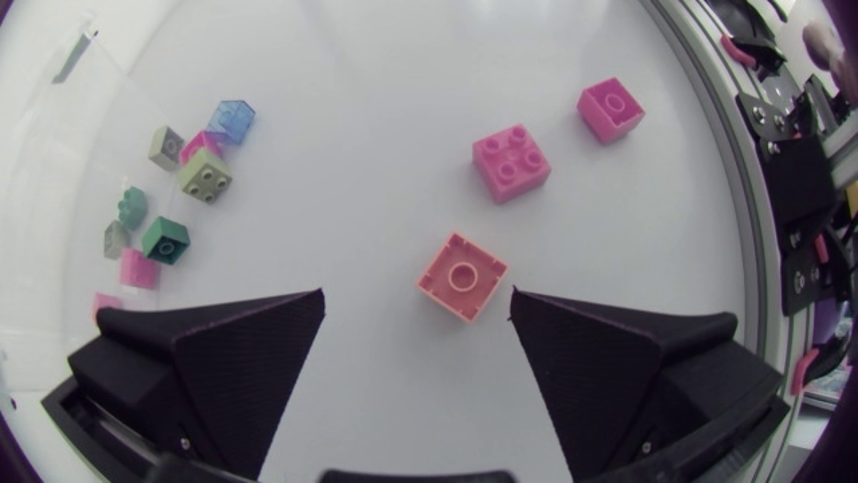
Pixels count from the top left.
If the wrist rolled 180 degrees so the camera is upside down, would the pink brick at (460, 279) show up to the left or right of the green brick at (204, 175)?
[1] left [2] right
[1] left

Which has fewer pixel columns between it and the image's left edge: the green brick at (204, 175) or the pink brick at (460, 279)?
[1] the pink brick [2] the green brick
[2] the green brick

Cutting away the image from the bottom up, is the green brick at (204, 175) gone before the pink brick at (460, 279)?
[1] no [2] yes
[1] no

